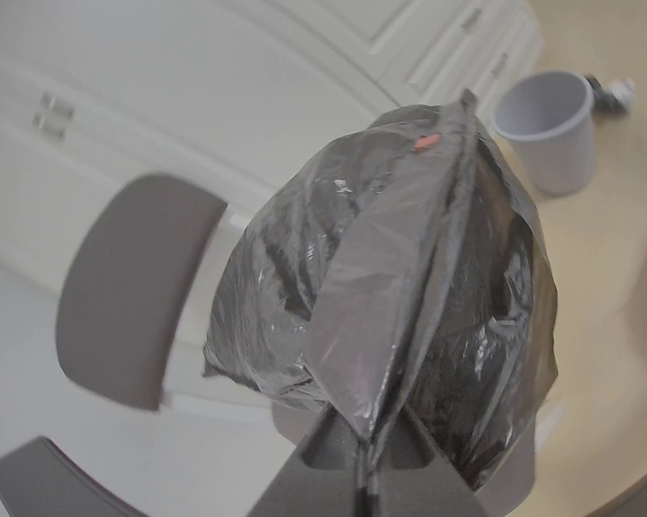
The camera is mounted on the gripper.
- Checking: how far is the spot at (224,132) from my camera right now? Give it in centimetres.
- 43.6cm
- Checking: how far is the spot at (206,448) from my camera right now? Give it in centimetres.
- 52.5cm
- Checking: how far is the spot at (186,101) from my camera right now? Give it in centimetres.
- 38.7cm
- Checking: how far is the spot at (326,64) from my camera right now? Give it in centimetres.
- 42.1cm
- Checking: how far is the spot at (553,125) from my camera right now? Give it in centimetres.
- 37.0cm
- Checking: how far is the spot at (339,118) from my camera right now? Give it in centimetres.
- 48.2cm
- If I drew a straight line from the spot at (260,130) to the spot at (186,101), how long would it be? Give it in centimetres.
- 16.3cm
- How far is the spot at (260,130) from me, looking through this camera? Give it in centimetres.
- 45.4cm
